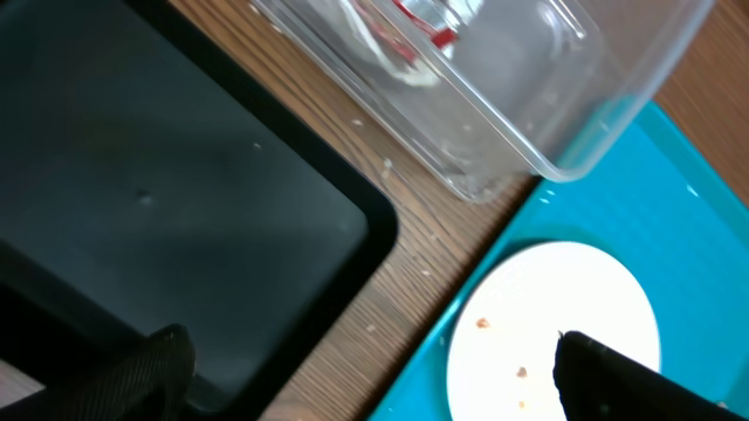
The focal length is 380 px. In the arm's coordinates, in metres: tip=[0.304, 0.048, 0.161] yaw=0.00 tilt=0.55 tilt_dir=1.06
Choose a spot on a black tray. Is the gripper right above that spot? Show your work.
Black tray: at (191, 216)
Where the gripper would land: (302, 265)
Error right in the image ≈ -0.070 m
Error up in the image ≈ 0.032 m
Image right, in the arm's axes = (cos(yaw), sin(yaw)) = (cos(0.00), sin(0.00)) = (1.000, 0.000)
Image up, in the arm's axes = (-sin(yaw), cos(yaw)) = (0.000, 1.000)
Move = error right × image right + error up × image up = -0.070 × (1.000, 0.000) + 0.032 × (0.000, 1.000) = (-0.070, 0.032) m
New position = tip + move = (0.304, 0.048) + (-0.070, 0.032) = (0.234, 0.080) m
Distance to move = √((-0.070)² + 0.032²) = 0.077 m
Lined up (within 0.02 m)? 0.077 ≥ 0.02, so no
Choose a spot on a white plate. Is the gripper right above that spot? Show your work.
White plate: at (559, 288)
Where the gripper would land: (302, 265)
Error right in the image ≈ 0.202 m
Error up in the image ≈ -0.023 m
Image right, in the arm's axes = (cos(yaw), sin(yaw)) = (cos(0.00), sin(0.00)) = (1.000, 0.000)
Image up, in the arm's axes = (-sin(yaw), cos(yaw)) = (0.000, 1.000)
Move = error right × image right + error up × image up = 0.202 × (1.000, 0.000) + (-0.023) × (0.000, 1.000) = (0.202, -0.023) m
New position = tip + move = (0.304, 0.048) + (0.202, -0.023) = (0.506, 0.025) m
Distance to move = √(0.202² + (-0.023)²) = 0.203 m
Lined up (within 0.02 m)? 0.203 ≥ 0.02, so no
